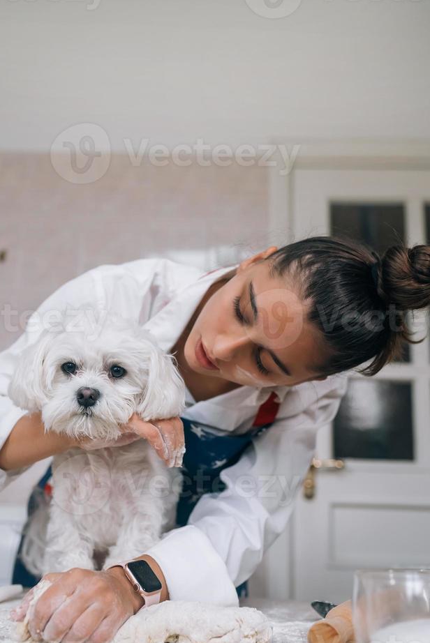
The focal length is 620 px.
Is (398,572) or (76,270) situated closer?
(398,572)

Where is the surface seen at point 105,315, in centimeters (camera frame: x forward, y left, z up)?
(108, 19, 1)

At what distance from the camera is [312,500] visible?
2.56 meters

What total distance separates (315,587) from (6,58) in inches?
104

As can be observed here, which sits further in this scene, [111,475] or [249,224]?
[249,224]

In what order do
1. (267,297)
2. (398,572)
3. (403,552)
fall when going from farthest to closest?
(403,552) → (267,297) → (398,572)

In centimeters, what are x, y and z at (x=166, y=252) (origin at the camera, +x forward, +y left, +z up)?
(270, 21, 30)

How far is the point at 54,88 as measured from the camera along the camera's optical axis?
2824 mm

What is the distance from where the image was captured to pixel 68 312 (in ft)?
3.65

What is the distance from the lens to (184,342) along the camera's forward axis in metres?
1.24

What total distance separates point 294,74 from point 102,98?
86 cm

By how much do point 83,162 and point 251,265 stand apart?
1.89 m

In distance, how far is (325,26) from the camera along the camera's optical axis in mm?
2688

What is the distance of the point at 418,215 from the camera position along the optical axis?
2.76m

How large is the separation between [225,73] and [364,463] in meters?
1.79

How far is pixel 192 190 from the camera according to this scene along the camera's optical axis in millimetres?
2769

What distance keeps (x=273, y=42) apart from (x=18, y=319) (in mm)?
1629

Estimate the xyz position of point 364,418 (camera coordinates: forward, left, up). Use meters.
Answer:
(2.65, -0.64, -0.41)

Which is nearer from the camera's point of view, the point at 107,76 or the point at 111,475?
the point at 111,475

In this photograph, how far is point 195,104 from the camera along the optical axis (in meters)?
2.79

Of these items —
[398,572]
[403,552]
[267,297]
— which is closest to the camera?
[398,572]

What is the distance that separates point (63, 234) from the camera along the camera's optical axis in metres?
2.72

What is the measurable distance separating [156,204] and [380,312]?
6.15 ft
